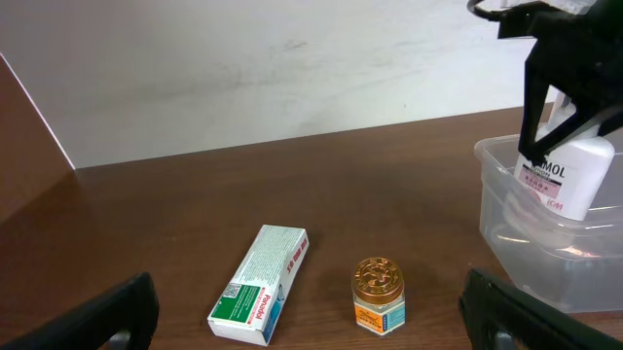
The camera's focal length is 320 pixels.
Hey, is the box at (243, 317) within 100 millimetres of your fingertips right now? Yes or no? No.
How far ahead, along the approach direction, is the small gold-lidded jar from the gripper fingers? Around 110 millimetres.
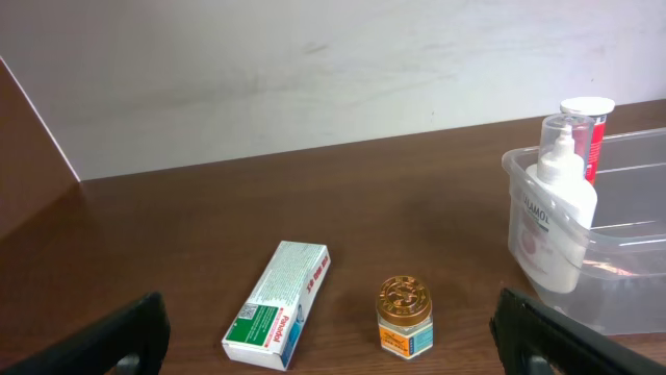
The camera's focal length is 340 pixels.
Hey, is the small gold-lidded jar within 400 millimetres of your fingertips right now? Yes or no? Yes.
How far ahead, along the approach direction, is the box at (260, 340) from the gripper fingers? Around 105 millimetres.
